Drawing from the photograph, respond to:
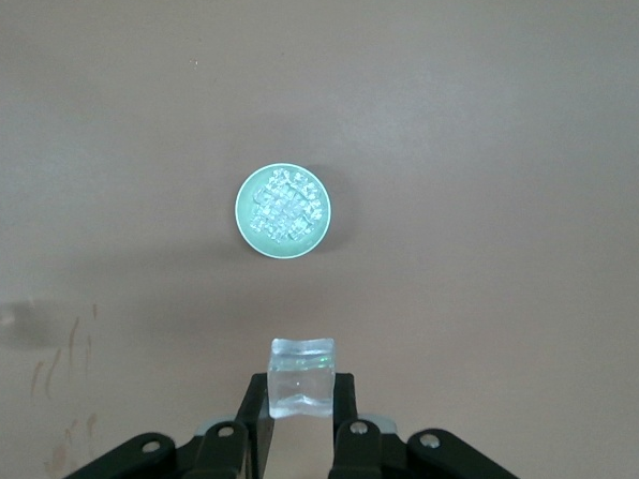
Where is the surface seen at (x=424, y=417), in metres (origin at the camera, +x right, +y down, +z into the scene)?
(0.175, 0.298, 0.684)

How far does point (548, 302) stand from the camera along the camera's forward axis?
643 millimetres

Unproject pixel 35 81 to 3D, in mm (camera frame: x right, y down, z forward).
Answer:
(-414, -230, 613)

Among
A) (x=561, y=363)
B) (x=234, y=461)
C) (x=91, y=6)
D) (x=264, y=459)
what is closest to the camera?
(x=234, y=461)

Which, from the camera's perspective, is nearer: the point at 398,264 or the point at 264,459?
the point at 264,459

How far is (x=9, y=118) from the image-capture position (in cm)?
62.4

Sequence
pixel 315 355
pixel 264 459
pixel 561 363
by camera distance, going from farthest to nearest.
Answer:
1. pixel 561 363
2. pixel 315 355
3. pixel 264 459

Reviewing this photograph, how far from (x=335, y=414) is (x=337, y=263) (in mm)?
518

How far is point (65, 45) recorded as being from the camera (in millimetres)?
603

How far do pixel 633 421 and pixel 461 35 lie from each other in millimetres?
683

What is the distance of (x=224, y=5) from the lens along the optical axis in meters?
0.586

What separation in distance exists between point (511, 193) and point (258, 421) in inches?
23.29

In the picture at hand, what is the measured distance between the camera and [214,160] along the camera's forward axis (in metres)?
0.625

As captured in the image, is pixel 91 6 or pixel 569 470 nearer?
pixel 91 6

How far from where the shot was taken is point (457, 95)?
0.597 meters

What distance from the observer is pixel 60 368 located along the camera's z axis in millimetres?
689

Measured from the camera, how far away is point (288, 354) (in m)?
0.161

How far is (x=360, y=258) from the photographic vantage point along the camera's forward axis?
64.1 centimetres

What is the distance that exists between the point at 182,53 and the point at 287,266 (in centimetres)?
34.6

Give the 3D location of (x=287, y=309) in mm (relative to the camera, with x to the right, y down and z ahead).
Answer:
(-50, 111, 659)

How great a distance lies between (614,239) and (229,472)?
713 millimetres

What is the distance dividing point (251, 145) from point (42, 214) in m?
0.345

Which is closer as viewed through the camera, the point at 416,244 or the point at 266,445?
the point at 266,445
